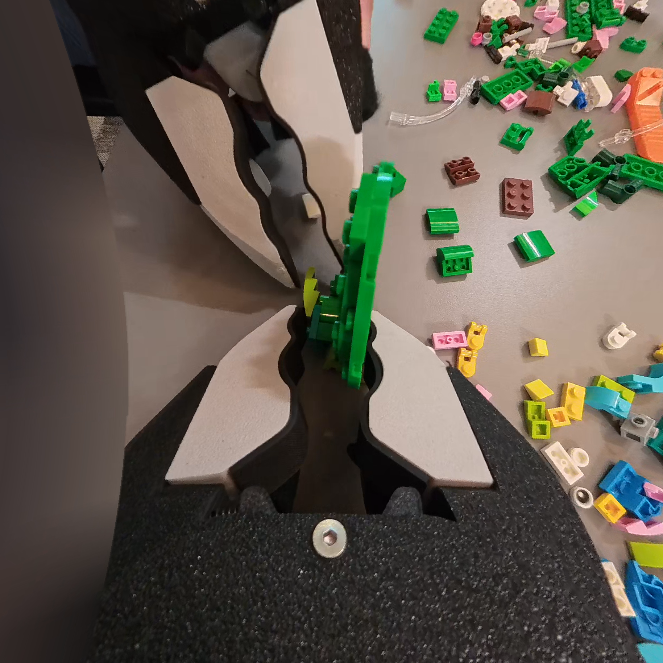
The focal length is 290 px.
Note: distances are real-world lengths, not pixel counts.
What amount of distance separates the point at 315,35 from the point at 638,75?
0.234 m

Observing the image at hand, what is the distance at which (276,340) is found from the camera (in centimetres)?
10.4

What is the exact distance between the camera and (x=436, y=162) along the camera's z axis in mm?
187

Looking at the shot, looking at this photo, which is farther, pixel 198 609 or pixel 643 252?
pixel 643 252

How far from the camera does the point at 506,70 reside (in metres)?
0.212

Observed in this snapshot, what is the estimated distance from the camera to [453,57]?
0.714 feet

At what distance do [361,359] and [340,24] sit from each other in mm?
111

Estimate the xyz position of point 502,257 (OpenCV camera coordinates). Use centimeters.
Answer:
(9.7, -4.1, 16.5)

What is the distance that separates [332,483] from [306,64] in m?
0.163

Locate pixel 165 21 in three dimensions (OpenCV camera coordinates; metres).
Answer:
(-0.054, -0.101, 0.098)

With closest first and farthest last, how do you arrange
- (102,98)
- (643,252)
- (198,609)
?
(198,609) < (643,252) < (102,98)

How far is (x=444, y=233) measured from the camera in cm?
16.6

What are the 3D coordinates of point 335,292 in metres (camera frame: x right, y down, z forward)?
(0.002, -0.017, 0.132)

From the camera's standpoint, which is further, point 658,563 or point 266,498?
point 658,563

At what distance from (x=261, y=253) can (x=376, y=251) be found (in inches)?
2.79

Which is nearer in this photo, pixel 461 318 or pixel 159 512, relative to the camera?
pixel 159 512

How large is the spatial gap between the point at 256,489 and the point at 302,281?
0.118 m

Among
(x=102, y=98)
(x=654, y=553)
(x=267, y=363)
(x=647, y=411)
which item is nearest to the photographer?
(x=267, y=363)

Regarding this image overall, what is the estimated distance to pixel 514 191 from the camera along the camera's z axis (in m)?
0.172

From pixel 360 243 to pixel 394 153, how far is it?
0.466ft

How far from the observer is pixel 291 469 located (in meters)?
0.072

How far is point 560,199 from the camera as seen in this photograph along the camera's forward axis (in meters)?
0.176

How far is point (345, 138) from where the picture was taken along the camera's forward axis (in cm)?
11.3
